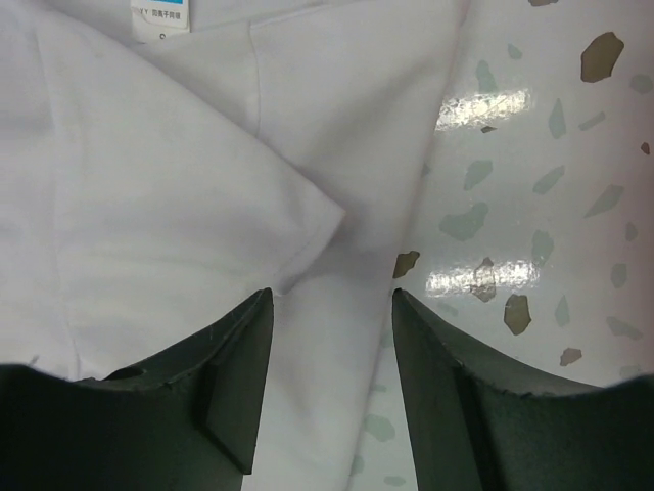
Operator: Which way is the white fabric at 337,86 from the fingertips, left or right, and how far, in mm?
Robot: right by 2 millimetres
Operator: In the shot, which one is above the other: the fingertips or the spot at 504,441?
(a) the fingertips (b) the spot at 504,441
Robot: a
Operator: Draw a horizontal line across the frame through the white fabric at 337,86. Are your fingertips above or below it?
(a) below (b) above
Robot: a
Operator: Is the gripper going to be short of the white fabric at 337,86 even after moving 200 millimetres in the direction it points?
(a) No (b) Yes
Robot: a
